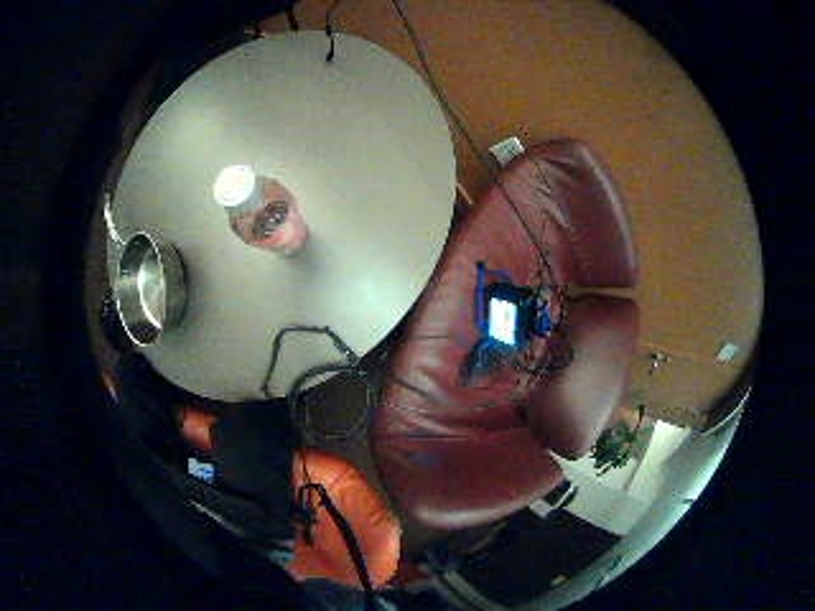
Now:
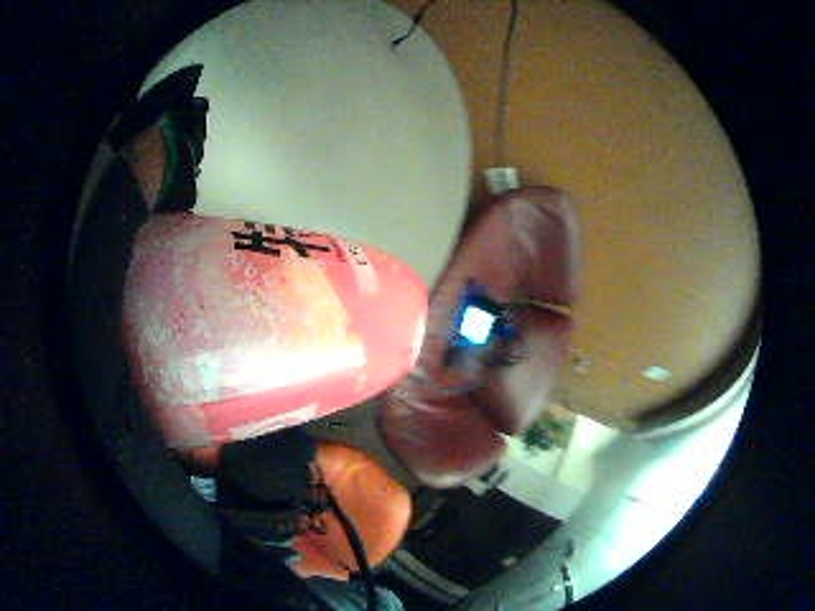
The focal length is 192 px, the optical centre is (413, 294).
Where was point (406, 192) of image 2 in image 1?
[369, 177]
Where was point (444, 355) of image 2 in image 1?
[462, 360]
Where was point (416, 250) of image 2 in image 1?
[394, 235]
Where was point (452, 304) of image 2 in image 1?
[461, 296]
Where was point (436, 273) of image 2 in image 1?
[430, 259]
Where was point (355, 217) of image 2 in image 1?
[312, 212]
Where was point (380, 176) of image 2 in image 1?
[336, 169]
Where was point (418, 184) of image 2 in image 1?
[384, 167]
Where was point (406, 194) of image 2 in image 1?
[369, 179]
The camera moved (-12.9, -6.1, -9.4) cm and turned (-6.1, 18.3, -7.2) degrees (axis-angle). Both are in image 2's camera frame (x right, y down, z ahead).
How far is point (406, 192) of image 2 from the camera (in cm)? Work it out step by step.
Match in image 1: (369, 177)
Lens distortion: too large to triangulate
Estimated depth ≈ 34.6 cm
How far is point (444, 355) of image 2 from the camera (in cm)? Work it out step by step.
Match in image 1: (462, 360)
Lens distortion: small
Without the rotation = (462, 360) rotated by (6.1, -18.3, 7.2) degrees = (392, 338)
Parallax in x = 392 − 444 = -52 px
Pixels from centre = 392 − 413 = -21 px
Depth = (focal length × move right − pixels from centre × move ahead) ÷ parallax = (192 × (-12.9) − (-21) × (-9.4)) ÷ (-52) = (-2476.8 − 197.4) ÷ (-52) = -2674.2 ÷ (-52) = 51.4 cm
